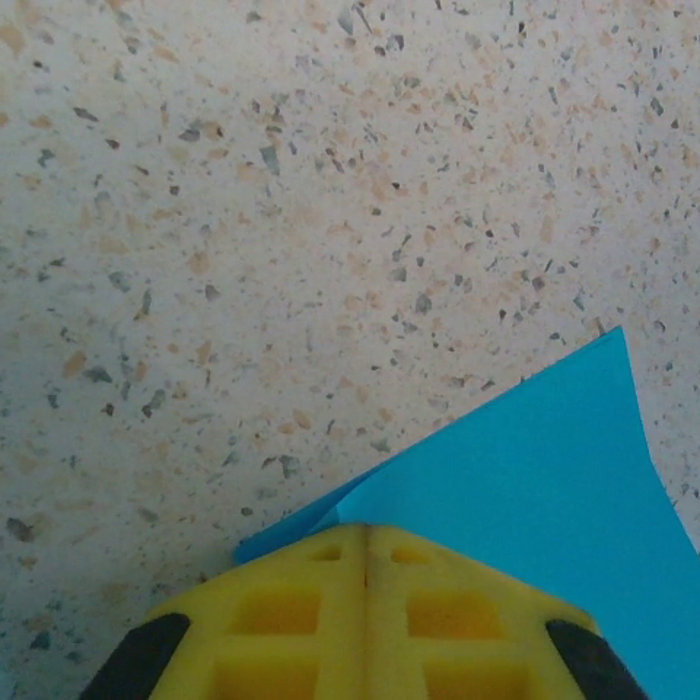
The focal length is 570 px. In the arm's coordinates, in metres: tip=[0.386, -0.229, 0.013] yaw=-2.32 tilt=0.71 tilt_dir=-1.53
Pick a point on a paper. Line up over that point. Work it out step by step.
Paper: pixel (540, 484)
Where the gripper would land: (356, 553)
Offset right in the picture ~ 0.043 m
Offset up in the picture ~ 0.007 m
Picture right, in the arm's axes = (cos(yaw), sin(yaw)) = (cos(-2.32), sin(-2.32)) = (-0.681, -0.732)
Picture up, in the arm's axes = (-sin(yaw), cos(yaw)) = (0.732, -0.681)
Move = offset right * picture right + offset up * picture up = 0.043 * (-0.681, -0.732) + 0.007 * (0.732, -0.681) = (-0.024, -0.036) m
Goal = tip + move = (0.386, -0.229) + (-0.024, -0.036) = (0.362, -0.265) m
Length of the move = sqrt((-0.024)**2 + (-0.036)**2) = 0.043 m
Already lined up (within 0.02 m)? 0.043 >= 0.02, so no
